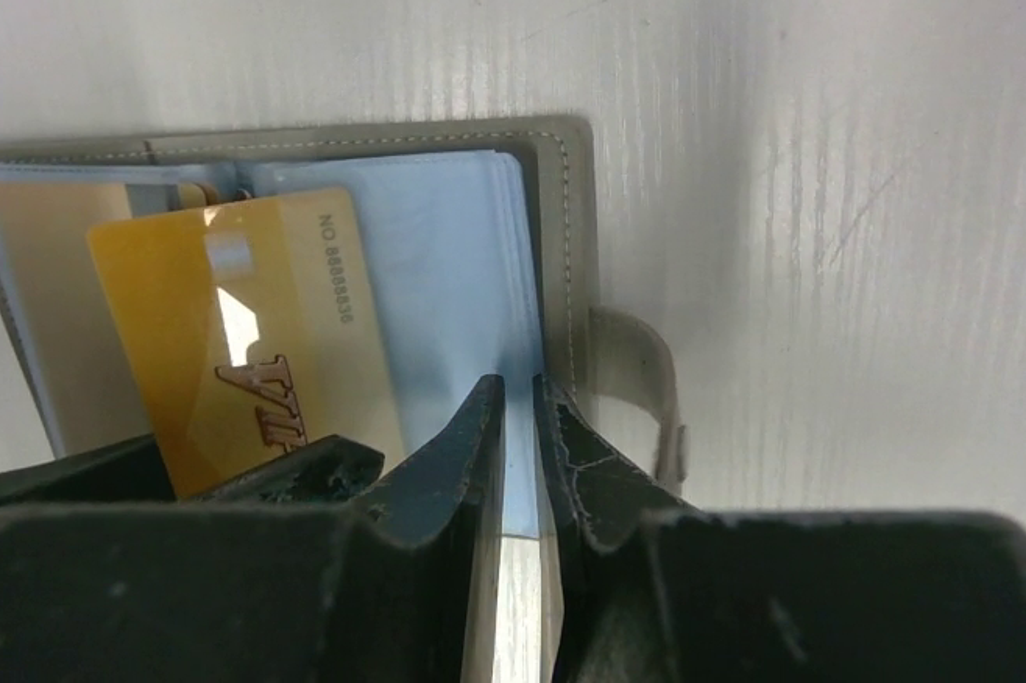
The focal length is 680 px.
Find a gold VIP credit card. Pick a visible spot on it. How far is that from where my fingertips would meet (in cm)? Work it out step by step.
Where the fingertips would meet: at (516, 387), depth ~ 15.0 cm
Gold VIP credit card: at (236, 284), depth ~ 15.5 cm
Forward = object depth - fingertip depth = 15.5 - 15.0 = 0.5 cm
Right of the fingertips ~ -6.4 cm
Down from the fingertips ~ -2.3 cm
Straight-line distance = sqrt(forward**2 + right**2 + down**2) = sqrt(0.5**2 + (-6.4)**2 + (-2.3)**2) = 6.8 cm
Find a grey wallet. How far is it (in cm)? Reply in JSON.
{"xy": [607, 354], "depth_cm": 15.3}
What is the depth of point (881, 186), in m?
0.128
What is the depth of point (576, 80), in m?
0.134
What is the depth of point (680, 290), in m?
0.145
